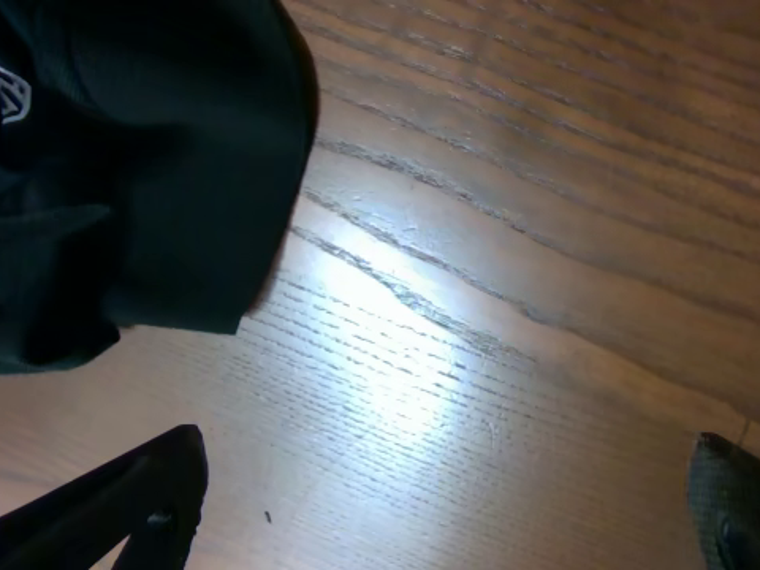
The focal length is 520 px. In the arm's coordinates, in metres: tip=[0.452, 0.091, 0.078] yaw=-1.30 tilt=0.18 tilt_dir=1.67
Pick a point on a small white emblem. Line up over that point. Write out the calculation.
Small white emblem: at (3, 91)
Going straight down, the gripper lands at: (492, 286)
Gap right in the image ≈ -0.137 m
Gap up in the image ≈ 0.063 m
Image right, in the arm's axes = (cos(yaw), sin(yaw)) = (cos(-1.30), sin(-1.30)) = (0.267, -0.964)
Image up, in the arm's axes = (-sin(yaw), cos(yaw)) = (0.964, 0.267)
Move = gap right × image right + gap up × image up = -0.137 × (0.267, -0.964) + 0.063 × (0.964, 0.267) = (0.024, 0.149) m
Target = tip + move = (0.452, 0.091) + (0.024, 0.149) = (0.476, 0.240) m
Length of the move = √(0.024² + 0.149²) = 0.151 m
Lined up already (within 0.02 m)? 0.151 ≥ 0.02, so no
